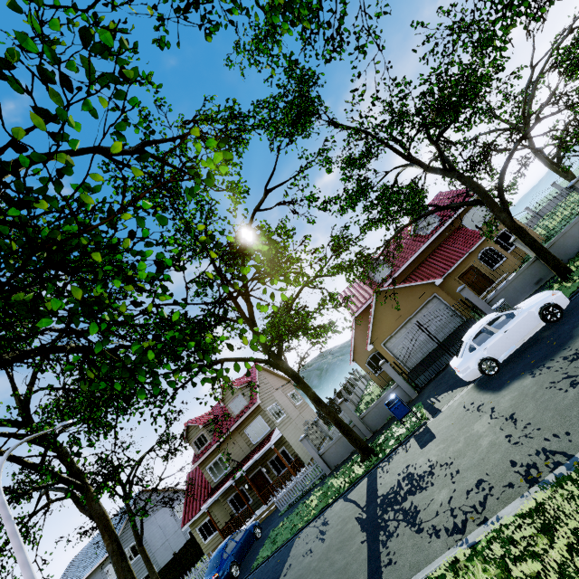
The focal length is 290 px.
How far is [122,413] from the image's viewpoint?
8.80 metres

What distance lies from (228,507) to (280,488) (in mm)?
5155

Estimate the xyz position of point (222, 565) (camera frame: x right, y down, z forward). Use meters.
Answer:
(-3.40, 13.93, 14.59)

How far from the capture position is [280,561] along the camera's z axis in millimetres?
11969

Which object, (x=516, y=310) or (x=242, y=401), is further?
(x=242, y=401)

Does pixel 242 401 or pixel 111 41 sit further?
pixel 242 401

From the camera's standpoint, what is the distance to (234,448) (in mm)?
23922

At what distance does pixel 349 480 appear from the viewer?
13070mm

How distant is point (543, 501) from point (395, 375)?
11.6 metres

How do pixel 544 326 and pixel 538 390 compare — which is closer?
pixel 538 390

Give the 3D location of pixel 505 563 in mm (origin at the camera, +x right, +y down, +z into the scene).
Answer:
(3302, 4187, 4430)

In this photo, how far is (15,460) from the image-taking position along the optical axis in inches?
633

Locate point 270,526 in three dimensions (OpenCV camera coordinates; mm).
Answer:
(-1181, 14420, 17578)

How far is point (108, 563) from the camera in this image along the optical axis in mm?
28703

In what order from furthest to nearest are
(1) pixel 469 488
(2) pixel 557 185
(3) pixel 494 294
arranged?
1. (2) pixel 557 185
2. (3) pixel 494 294
3. (1) pixel 469 488

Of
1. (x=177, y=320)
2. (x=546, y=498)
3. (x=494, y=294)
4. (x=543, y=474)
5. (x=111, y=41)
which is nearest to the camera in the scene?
(x=111, y=41)

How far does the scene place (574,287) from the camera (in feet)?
35.9

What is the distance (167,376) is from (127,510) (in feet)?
99.4

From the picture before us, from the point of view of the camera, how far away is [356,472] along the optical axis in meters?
13.0

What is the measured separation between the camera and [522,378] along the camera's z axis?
8.66m

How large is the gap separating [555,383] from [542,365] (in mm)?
1372

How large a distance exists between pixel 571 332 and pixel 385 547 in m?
8.03

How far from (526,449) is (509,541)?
2.23 m
